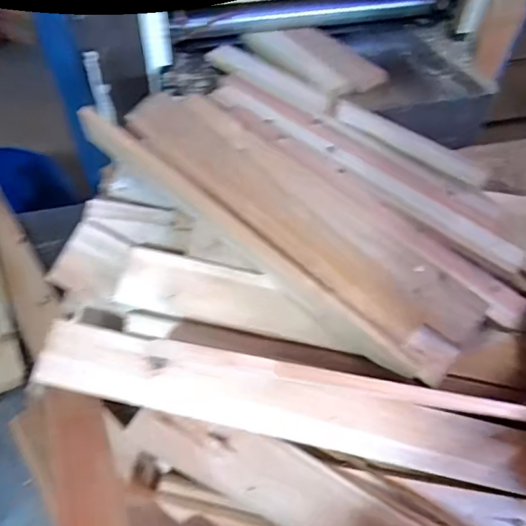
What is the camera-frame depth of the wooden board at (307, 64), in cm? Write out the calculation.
Edge pixels: (242, 37), (387, 79)
Actual size across the line of sight: about 26.7 cm
Apparent size = sqrt((387 - 242)^2 + (79 - 37)^2) = 151 px
Focal length: about 490 px
Depth = focal length * actual size / apparent size = 490 * 26.7 / 151 = 86.6 cm
